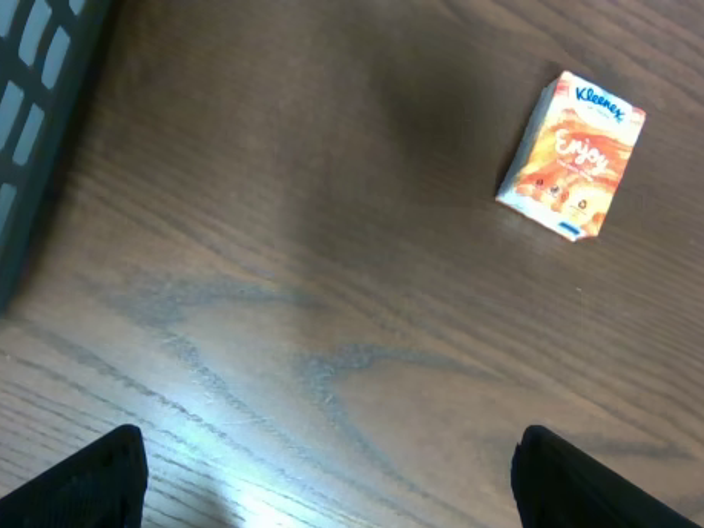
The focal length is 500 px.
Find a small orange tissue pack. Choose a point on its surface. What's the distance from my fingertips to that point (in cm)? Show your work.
Where the fingertips would meet: at (323, 453), depth ~ 9.5 cm
Small orange tissue pack: at (563, 177), depth ~ 24.8 cm
Ahead = object depth - fingertip depth = 24.8 - 9.5 = 15.3 cm
Right of the fingertips ~ 11.9 cm
Down from the fingertips ~ -8.4 cm
Total distance = sqrt(ahead**2 + right**2 + down**2) = sqrt(15.3**2 + 11.9**2 + (-8.4)**2) = 21.1 cm
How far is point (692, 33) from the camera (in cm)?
29.2
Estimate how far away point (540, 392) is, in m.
0.269
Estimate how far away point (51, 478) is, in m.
0.071
